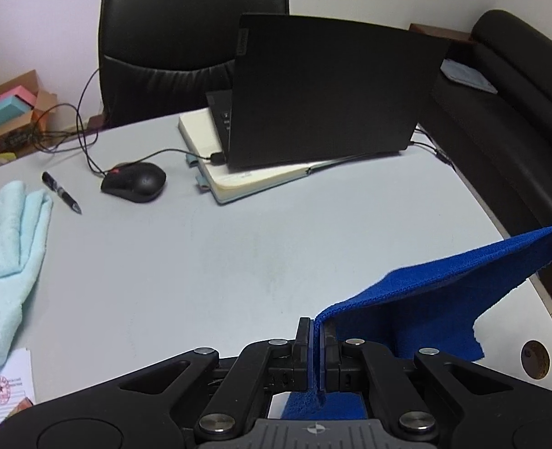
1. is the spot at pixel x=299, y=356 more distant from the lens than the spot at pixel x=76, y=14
No
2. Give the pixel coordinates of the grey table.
x=201, y=262
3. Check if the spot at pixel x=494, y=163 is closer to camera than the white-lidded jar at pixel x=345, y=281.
I can't spot any white-lidded jar.
